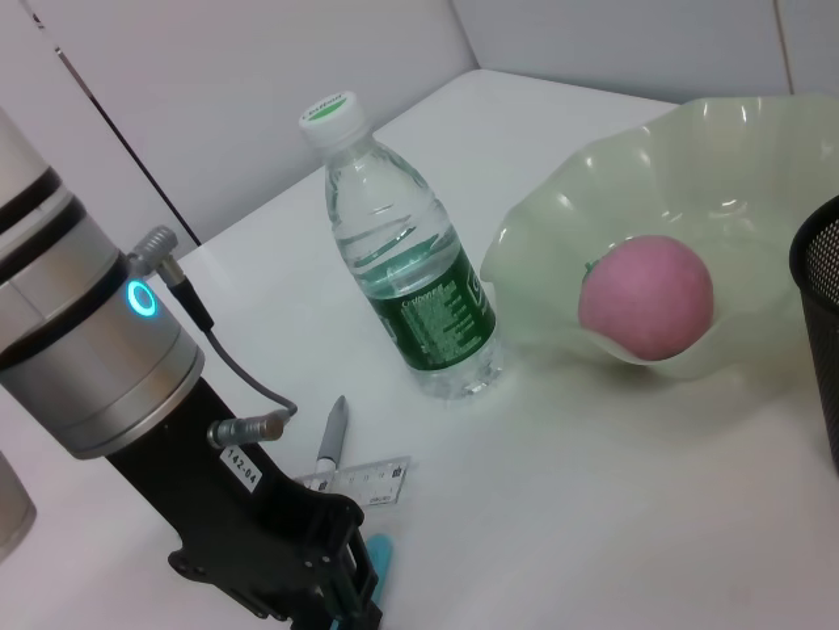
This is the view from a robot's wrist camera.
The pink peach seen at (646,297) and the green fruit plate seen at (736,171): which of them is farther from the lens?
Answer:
green fruit plate
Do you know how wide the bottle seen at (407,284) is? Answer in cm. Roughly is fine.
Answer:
6
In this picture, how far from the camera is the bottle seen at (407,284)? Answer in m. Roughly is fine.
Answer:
0.41
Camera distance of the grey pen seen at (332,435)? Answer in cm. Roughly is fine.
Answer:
46
